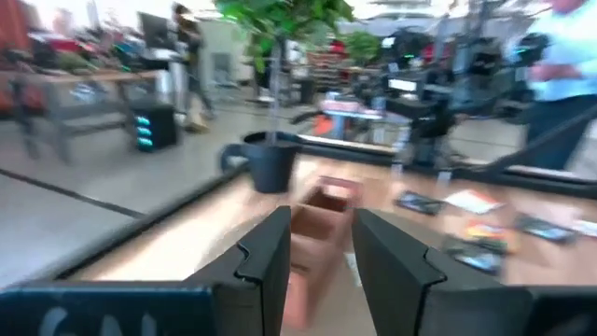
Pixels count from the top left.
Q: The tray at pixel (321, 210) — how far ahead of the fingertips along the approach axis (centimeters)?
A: 29.4 cm from the fingertips.
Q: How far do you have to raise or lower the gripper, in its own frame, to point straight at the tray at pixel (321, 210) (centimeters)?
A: Move 14.7 cm down.
